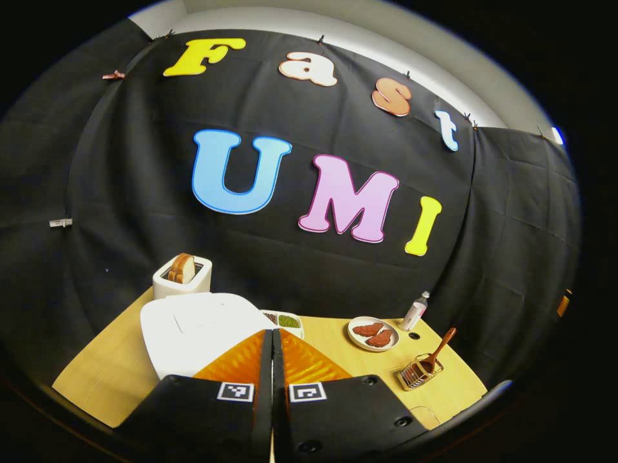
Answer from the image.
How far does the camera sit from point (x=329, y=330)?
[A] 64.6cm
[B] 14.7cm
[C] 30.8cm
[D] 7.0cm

[A]

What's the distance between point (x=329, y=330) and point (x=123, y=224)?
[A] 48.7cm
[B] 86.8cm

[B]

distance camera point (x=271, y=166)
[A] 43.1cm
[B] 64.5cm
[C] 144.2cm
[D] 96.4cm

[B]

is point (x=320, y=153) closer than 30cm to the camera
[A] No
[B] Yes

[A]

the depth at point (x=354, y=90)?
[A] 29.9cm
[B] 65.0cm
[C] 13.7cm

[B]

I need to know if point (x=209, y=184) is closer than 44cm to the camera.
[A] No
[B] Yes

[A]

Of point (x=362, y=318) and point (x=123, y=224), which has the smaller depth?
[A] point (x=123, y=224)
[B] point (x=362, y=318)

[A]

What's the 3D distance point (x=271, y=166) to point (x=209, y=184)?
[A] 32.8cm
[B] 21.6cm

[B]

